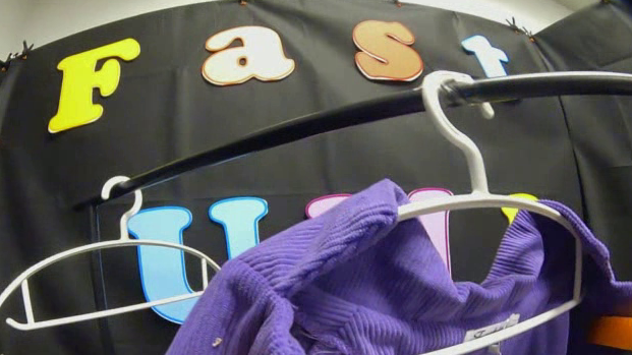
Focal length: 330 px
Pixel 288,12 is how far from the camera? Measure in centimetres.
90.4 centimetres
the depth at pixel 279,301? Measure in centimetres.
11.4 centimetres
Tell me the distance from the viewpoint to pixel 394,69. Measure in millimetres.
854 millimetres
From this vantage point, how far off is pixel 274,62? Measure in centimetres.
82.0 centimetres
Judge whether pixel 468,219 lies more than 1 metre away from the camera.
No
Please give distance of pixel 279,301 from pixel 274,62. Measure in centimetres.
81.8 centimetres
